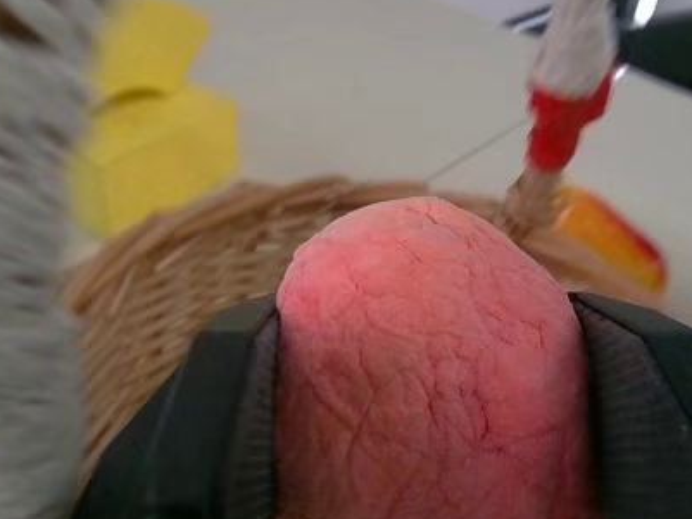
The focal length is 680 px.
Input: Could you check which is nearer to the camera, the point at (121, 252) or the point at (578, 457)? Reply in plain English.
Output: Of the point at (578, 457) and the point at (121, 252), the one nearer the lens is the point at (578, 457).
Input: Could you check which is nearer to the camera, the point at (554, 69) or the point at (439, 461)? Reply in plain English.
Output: Of the point at (439, 461) and the point at (554, 69), the one nearer the lens is the point at (439, 461).
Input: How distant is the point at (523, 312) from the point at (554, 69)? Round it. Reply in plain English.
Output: The real-world distance between the point at (554, 69) and the point at (523, 312) is approximately 14 cm.
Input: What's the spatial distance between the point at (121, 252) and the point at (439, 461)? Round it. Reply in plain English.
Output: A straight line from the point at (121, 252) to the point at (439, 461) would be 17 cm long.
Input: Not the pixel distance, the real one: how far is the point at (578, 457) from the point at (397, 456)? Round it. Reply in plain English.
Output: distance from the point at (578, 457) to the point at (397, 456) is roughly 2 cm
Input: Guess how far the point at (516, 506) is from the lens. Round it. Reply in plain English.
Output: The distance between the lens and the point at (516, 506) is 8 cm.
